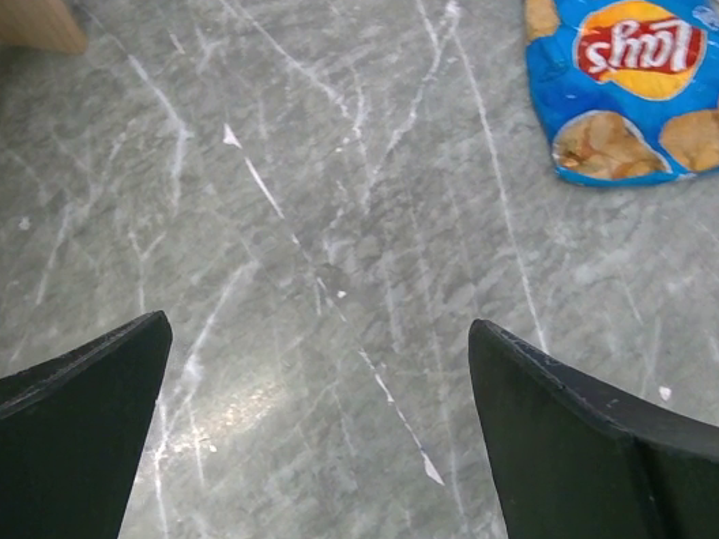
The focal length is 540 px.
How far forward until the jaws are level with the blue snack bag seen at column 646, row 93, in inches? Round it. Format: JSON -> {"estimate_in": 12}
How far to the left or right of where the gripper is pointing is the blue snack bag, in inches? Round it. Format: JSON Count right as positive. -> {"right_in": 10}
